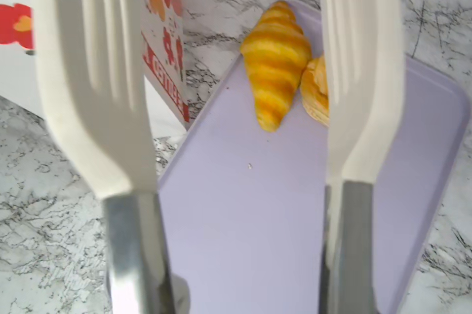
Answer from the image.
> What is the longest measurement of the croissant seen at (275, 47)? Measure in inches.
Looks like 4.4 inches.
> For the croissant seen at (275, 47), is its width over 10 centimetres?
No
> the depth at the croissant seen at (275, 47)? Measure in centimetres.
Maybe 36.0 centimetres.
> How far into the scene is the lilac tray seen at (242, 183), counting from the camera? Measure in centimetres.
The depth is 36.5 centimetres.
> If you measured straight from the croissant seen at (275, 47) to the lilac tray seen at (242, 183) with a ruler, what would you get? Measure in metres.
That's roughly 0.143 metres.
